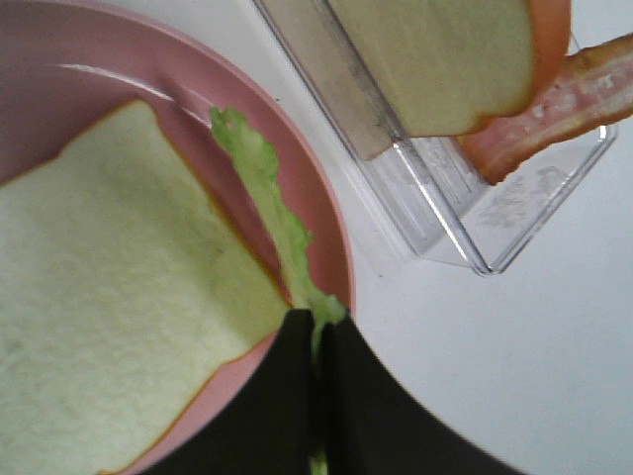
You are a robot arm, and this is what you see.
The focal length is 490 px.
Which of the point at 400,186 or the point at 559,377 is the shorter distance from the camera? The point at 400,186, by the look of it.
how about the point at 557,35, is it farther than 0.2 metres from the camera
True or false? False.
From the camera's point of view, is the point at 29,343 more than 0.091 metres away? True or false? True.
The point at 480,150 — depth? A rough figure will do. Roughly 0.29 metres.
